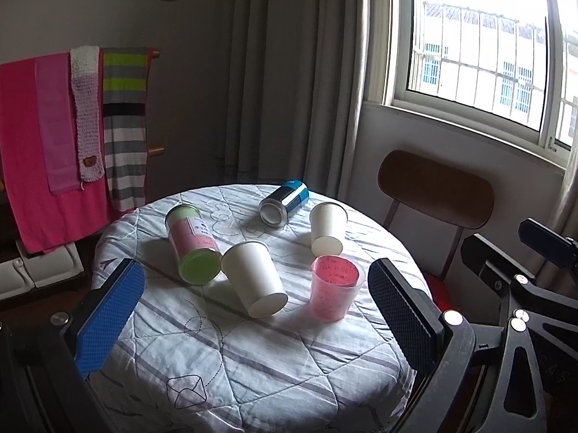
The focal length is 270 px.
If the pink-and-green canister is tapped gently on its right side as the camera sees it, so it shifts a bit, are the upright pink plastic cup and the pink-and-green canister closer together or further apart afterwards? further apart
To widen the gap between the upright pink plastic cup and the pink-and-green canister by moving only the upright pink plastic cup, should it be shoved right or left in the image? right
